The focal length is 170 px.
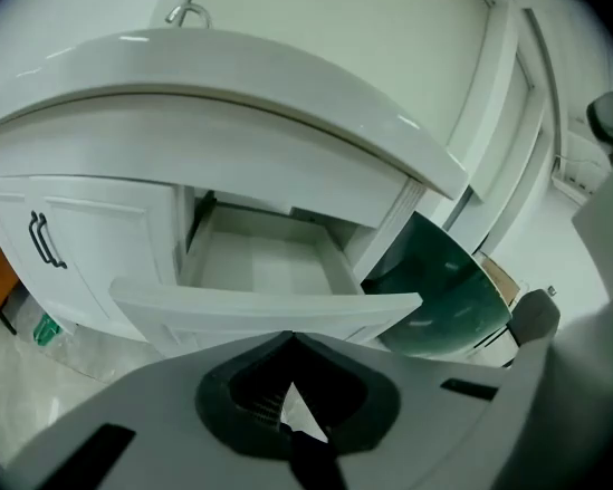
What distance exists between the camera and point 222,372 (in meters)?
0.055

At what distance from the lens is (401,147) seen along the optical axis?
16.1cm

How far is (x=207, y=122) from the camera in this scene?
4.73 inches

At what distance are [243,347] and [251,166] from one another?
0.164 metres

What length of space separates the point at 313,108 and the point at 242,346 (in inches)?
7.20

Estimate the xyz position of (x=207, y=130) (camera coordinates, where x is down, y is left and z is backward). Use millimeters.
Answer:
(-110, 90, -125)

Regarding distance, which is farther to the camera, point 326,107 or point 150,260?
point 150,260

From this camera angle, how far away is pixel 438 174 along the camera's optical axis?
19.3cm

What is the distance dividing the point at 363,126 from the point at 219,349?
0.683 feet

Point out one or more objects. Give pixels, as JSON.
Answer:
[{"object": "tap", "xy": [172, 13]}]

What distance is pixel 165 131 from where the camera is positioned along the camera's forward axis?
111 mm

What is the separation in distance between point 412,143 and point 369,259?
210 millimetres

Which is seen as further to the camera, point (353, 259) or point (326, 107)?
point (353, 259)

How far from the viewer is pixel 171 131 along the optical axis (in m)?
0.113

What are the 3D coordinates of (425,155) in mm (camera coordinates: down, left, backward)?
(-108, -147, -172)

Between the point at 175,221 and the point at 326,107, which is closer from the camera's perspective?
the point at 326,107

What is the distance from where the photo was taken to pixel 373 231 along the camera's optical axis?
0.284 m

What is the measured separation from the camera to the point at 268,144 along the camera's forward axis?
15.1cm
